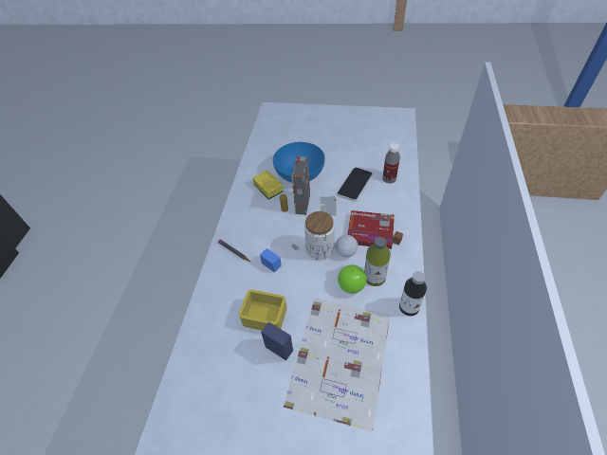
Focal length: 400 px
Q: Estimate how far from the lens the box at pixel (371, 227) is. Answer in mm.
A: 1248 millimetres
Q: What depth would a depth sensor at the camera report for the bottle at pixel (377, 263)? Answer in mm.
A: 1053 millimetres
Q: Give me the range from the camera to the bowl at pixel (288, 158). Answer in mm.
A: 1469 millimetres
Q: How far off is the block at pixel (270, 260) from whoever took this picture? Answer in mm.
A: 1161 millimetres
